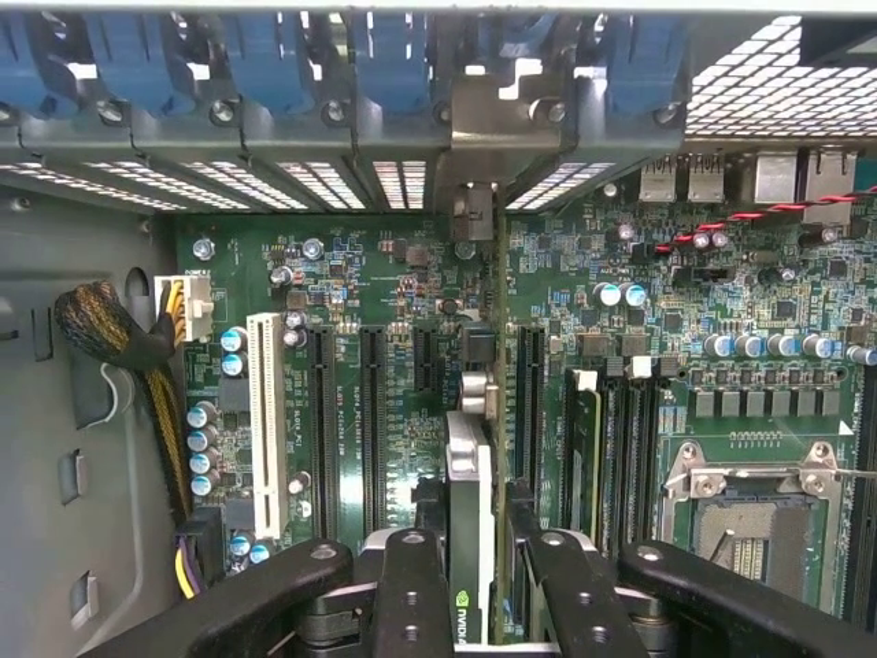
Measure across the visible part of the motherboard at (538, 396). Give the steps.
Physical size ~ 27.6 cm
Edge pixels: (185, 384), (862, 408)
Size in pixels = sqrt((862 - 185)**2 + (408 - 384)**2) = 677 px
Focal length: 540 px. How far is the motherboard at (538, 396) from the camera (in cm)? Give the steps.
Depth = focal length * physical size / size in pixels = 540 * 27.6 / 677 = 22.0 cm
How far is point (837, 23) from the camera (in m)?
0.077
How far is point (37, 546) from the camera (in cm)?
14.2
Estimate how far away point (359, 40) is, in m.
0.085
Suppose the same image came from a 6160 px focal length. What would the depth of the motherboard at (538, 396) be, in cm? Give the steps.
Depth = focal length * physical size / size in pixels = 6160 * 27.6 / 677 = 251.1 cm
